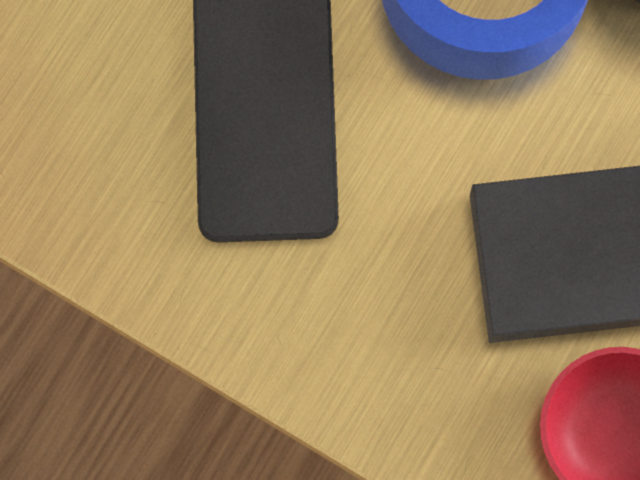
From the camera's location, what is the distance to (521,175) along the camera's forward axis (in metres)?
0.96

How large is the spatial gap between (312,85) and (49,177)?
0.472 ft

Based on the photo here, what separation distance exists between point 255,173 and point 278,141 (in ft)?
0.07

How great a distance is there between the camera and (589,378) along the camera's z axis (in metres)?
0.93

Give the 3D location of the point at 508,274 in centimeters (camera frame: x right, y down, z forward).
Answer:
(9.4, 1.7, 92.4)

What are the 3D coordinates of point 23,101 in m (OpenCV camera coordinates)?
(-0.155, -0.072, 0.971)

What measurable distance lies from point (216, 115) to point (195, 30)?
47 millimetres

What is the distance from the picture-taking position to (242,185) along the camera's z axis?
952 mm

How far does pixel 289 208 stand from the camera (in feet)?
3.11

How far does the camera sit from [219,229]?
3.108 feet

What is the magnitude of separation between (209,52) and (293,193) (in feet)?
0.28

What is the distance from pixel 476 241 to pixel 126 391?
0.70 metres

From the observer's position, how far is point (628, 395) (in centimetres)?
93.2

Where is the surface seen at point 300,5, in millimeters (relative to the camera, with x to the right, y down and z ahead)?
(-10, -122, 971)

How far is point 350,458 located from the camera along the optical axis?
0.93 meters

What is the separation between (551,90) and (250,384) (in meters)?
0.22

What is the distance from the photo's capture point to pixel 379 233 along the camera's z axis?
37.57 inches

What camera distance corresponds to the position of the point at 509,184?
0.93 m
